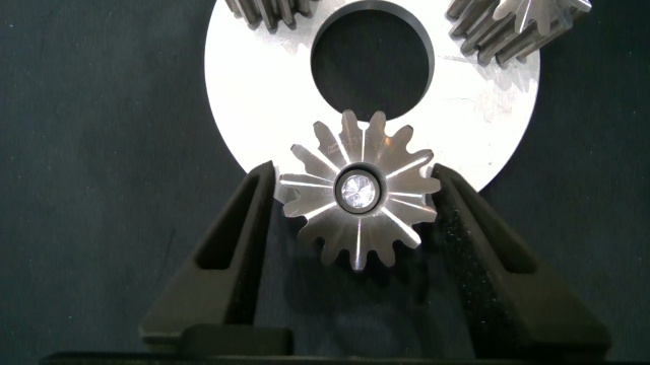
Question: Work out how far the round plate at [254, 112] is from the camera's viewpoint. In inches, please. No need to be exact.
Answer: Around 5 in.

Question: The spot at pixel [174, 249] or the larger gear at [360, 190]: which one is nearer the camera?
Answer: The larger gear at [360, 190].

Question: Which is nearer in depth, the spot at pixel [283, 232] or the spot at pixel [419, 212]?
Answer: The spot at pixel [419, 212].

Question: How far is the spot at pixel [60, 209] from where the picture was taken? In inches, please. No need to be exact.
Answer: Around 6 in.

